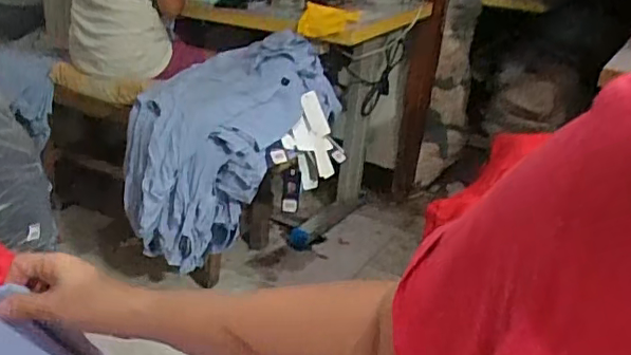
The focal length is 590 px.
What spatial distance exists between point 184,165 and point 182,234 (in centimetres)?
18.2

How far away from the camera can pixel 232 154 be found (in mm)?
1411

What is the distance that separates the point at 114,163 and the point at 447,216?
1147 mm

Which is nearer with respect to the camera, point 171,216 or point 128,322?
point 128,322

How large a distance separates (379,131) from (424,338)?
2.209m

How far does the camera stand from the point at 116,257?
1.737 metres

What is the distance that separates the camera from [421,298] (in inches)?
11.97

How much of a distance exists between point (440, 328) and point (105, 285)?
0.888 feet

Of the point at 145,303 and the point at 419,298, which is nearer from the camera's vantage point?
the point at 419,298

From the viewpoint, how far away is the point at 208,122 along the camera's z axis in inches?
57.84

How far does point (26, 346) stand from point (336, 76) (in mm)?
2040

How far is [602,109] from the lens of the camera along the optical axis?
219mm

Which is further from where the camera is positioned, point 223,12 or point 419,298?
point 223,12

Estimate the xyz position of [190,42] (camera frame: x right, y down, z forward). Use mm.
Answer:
(-442, -470, 2050)

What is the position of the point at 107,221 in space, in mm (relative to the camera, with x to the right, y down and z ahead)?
(-648, 135, 1748)

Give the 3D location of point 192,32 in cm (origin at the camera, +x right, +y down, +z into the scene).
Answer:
(-43.8, -51.1, 206.8)

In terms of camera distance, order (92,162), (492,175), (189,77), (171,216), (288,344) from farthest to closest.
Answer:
(92,162)
(189,77)
(171,216)
(492,175)
(288,344)

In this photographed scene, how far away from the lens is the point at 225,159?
4.641ft

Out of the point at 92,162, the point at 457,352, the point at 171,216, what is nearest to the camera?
the point at 457,352

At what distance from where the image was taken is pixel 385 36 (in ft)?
7.051

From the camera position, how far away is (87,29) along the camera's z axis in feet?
5.585

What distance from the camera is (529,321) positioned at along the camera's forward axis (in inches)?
8.60

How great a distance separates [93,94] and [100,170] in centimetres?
32.5
